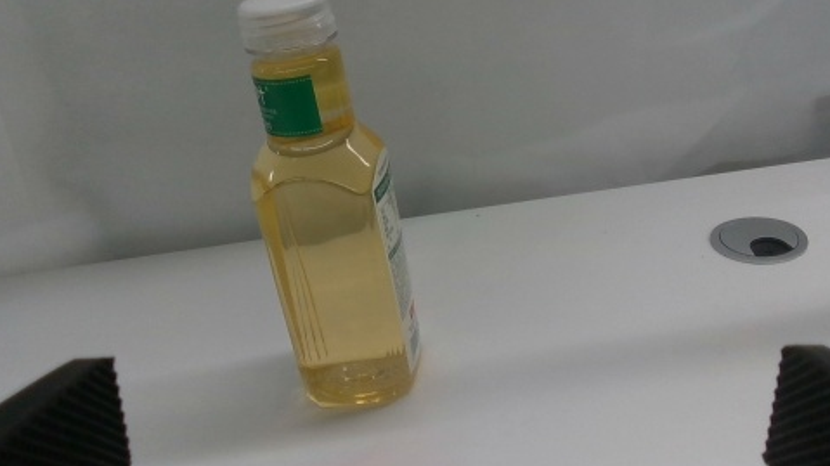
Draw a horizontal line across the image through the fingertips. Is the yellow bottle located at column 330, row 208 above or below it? above
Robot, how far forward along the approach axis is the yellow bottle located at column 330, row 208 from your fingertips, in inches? 8.4 in
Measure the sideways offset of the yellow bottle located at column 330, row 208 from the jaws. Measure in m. 0.046 m to the left
